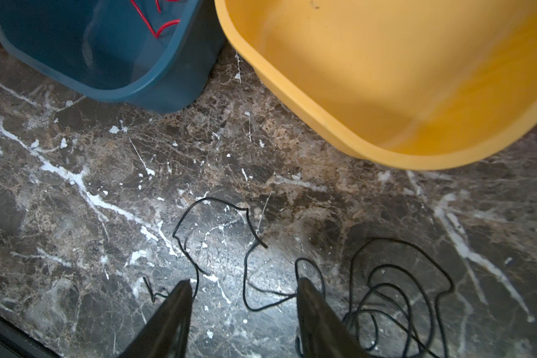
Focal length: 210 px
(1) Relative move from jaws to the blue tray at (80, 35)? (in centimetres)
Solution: To get to the blue tray at (80, 35): 15.3 centimetres left, 10.9 centimetres up and 16.9 centimetres forward.
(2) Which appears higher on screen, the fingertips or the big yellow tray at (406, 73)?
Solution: The big yellow tray at (406, 73) is higher in the picture.
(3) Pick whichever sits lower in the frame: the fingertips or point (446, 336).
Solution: In the frame, point (446, 336) appears lower than the fingertips.
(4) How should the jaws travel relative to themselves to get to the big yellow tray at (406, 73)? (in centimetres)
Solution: The fingertips need to go 11.5 centimetres right, 8.1 centimetres up and 9.5 centimetres forward.
